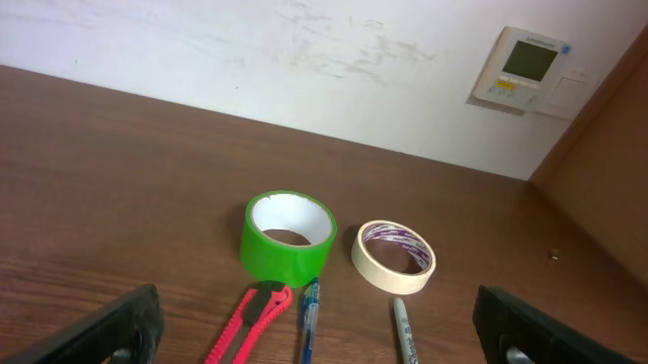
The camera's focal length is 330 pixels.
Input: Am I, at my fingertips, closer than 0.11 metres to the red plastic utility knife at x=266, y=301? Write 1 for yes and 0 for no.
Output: 0
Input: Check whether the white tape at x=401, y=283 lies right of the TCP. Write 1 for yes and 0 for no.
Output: 1
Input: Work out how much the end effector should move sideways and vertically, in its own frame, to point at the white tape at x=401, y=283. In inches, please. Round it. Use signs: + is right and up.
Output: (3, -6)
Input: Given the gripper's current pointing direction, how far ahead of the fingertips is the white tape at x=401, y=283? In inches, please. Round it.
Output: 7
